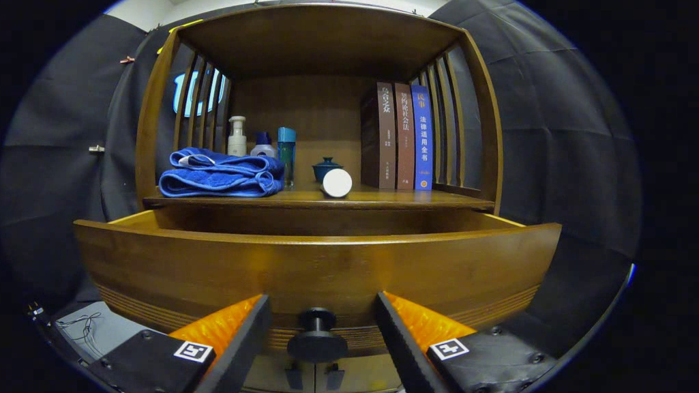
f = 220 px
[request] What is the distance between the camera and the point at (254, 282)? Round it. Spell it out.
[reply] Thirteen centimetres.
[request] Estimate the distance from the camera to the point at (402, 324). Round it. Spell it out.
[reply] Ten centimetres.
[request] Find the distance between the point at (504, 141) and the camera. Round it. Spell it out.
[reply] Seventy-three centimetres.
[request] Estimate the distance from the camera to the point at (389, 169). Round it. Spell it out.
[reply] Forty-six centimetres.
[request] How far from the point at (254, 282) is the point at (504, 141)? Round it. Spell it out.
[reply] Ninety-nine centimetres.
